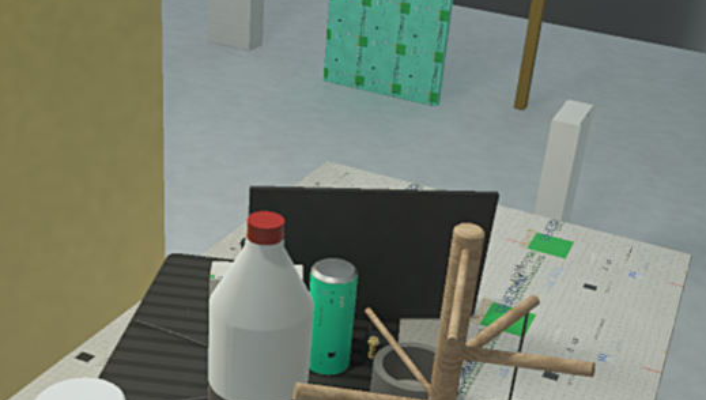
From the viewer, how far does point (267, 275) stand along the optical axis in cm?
74.9

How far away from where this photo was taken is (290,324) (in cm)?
75.5

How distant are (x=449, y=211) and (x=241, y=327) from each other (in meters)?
0.444

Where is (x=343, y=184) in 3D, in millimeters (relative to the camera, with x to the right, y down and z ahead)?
(-16, -27, 1586)

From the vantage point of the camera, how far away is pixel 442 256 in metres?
1.163

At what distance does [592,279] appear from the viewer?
53.27 inches

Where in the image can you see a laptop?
[380,240]

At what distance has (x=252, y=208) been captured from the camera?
109.3cm

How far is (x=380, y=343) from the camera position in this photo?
1100 millimetres

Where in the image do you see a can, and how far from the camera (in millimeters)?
(332, 314), 1044 millimeters

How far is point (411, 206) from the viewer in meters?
1.118

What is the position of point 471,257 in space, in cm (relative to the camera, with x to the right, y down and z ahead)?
(8.5, 4.2, 66.0)

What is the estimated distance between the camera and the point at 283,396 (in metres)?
0.783
